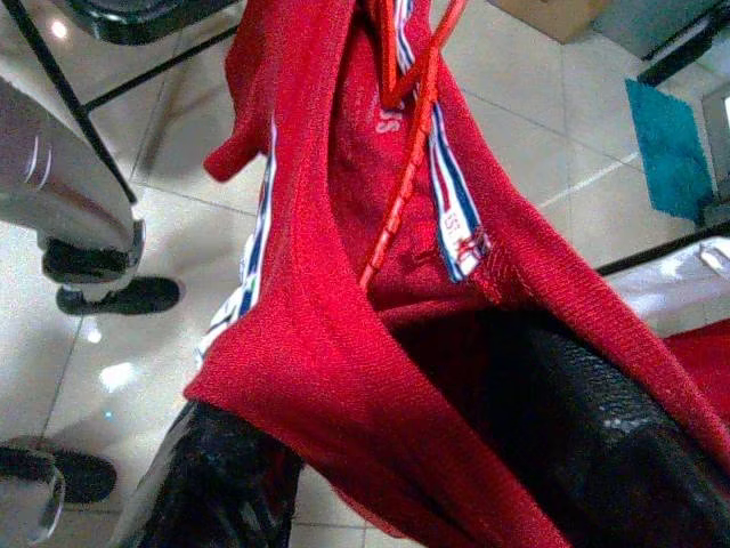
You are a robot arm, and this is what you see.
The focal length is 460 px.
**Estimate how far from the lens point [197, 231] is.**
Around 856 mm.

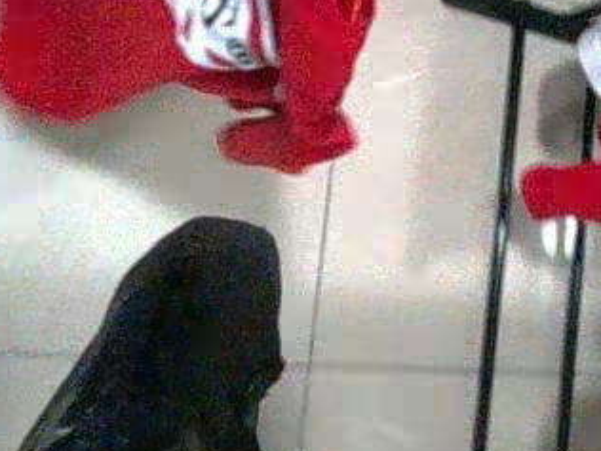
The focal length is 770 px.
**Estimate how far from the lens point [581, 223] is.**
Around 1093 mm.

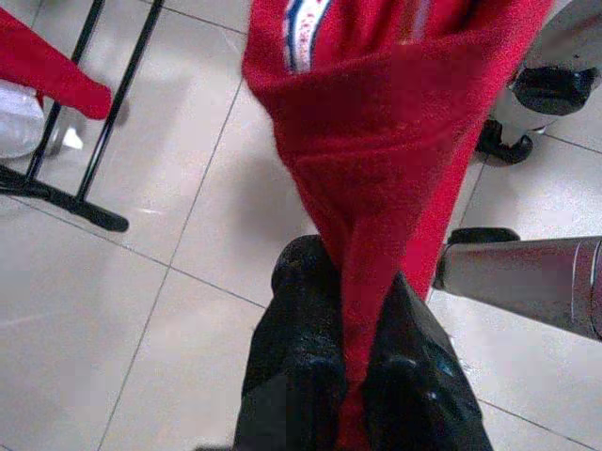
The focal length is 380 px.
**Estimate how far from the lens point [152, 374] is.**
Around 861 mm.

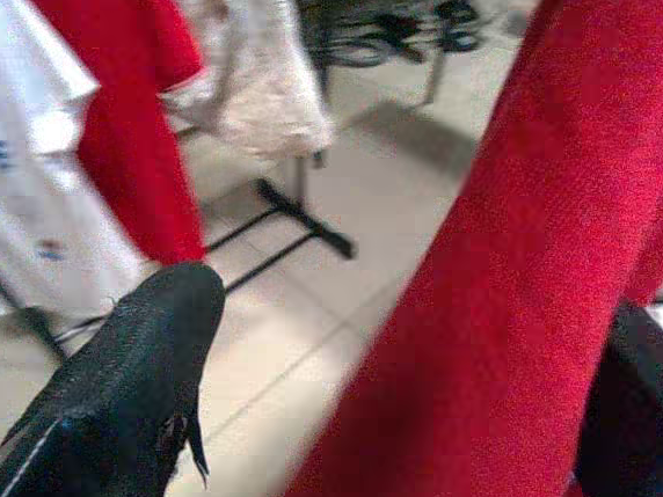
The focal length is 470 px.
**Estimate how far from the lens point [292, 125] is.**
Around 824 mm.

